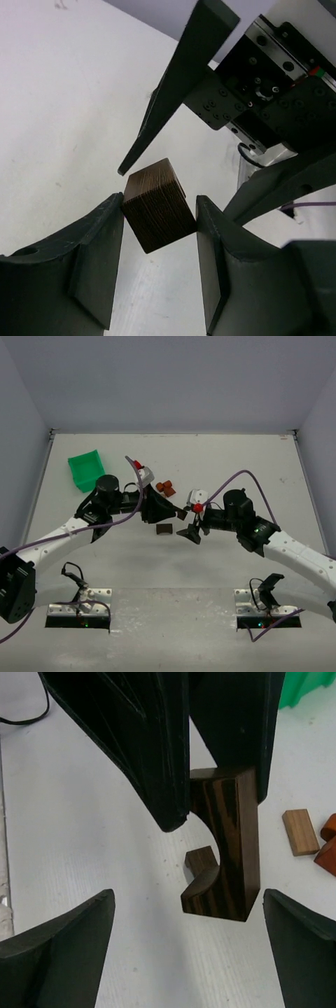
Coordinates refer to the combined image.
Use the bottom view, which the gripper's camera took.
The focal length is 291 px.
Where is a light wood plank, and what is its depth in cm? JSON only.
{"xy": [300, 831], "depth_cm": 36.1}
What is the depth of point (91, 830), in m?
0.349
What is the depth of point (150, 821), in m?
0.358
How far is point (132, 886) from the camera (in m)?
0.325
